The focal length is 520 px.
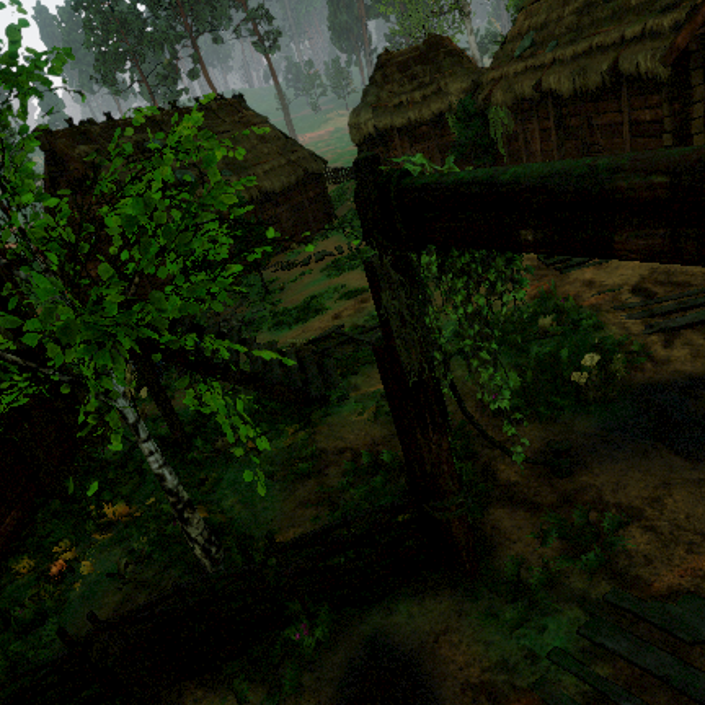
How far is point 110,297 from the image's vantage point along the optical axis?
3.13m

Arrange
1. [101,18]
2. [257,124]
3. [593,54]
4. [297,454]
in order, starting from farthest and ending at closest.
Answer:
[101,18]
[257,124]
[593,54]
[297,454]

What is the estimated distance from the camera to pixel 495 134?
76.7 feet

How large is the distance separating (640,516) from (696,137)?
1219 centimetres

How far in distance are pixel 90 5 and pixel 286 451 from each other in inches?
3011

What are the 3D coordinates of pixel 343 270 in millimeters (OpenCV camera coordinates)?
(-289, -2844, 18276)

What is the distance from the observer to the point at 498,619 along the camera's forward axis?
170 inches

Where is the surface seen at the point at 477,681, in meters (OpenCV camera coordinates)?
(0.96, 2.52, 3.92)

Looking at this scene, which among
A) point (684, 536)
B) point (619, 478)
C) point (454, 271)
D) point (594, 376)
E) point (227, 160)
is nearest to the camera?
point (454, 271)

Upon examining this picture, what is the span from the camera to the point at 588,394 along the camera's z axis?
6.54 metres

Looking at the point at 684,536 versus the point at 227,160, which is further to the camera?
the point at 227,160

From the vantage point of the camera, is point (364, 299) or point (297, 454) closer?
point (297, 454)

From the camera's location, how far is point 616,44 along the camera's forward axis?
14734mm

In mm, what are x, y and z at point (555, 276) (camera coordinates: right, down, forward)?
(4293, -1583, 10975)

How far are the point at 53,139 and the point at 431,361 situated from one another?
23.0 meters

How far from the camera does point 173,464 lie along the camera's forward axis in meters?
7.93

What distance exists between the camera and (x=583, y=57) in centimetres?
1606

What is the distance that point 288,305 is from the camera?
16.5 meters

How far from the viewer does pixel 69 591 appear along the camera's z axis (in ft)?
20.1

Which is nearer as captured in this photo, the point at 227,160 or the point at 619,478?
the point at 619,478

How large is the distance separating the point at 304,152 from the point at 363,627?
2815 centimetres

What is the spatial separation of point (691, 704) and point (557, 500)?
214 centimetres

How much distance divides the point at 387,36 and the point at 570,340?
87118mm
